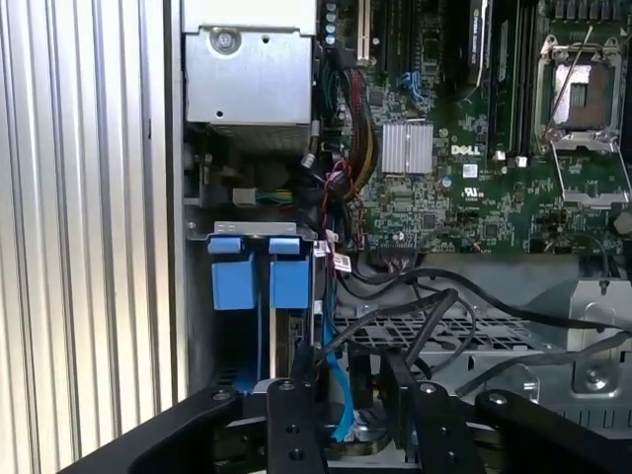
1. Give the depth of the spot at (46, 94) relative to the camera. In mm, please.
About 340 mm
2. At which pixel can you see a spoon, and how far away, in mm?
Not in the image
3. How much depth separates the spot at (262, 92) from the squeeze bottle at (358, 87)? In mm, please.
Not visible
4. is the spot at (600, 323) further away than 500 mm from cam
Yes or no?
No
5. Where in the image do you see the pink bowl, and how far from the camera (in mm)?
Not found
